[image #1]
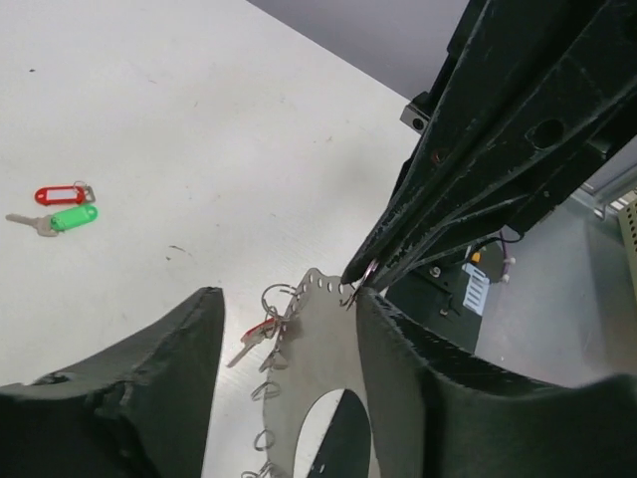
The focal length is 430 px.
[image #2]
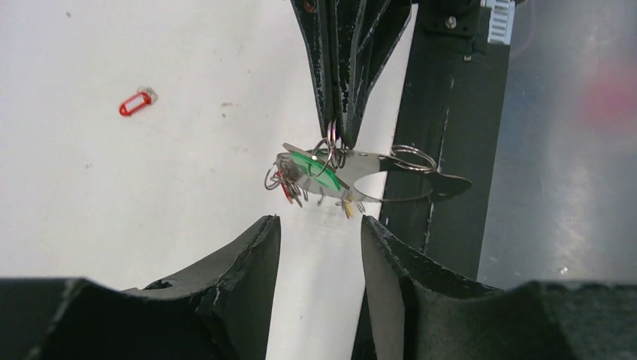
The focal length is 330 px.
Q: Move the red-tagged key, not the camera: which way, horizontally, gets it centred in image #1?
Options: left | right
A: right
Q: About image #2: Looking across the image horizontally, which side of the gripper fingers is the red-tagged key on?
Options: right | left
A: left
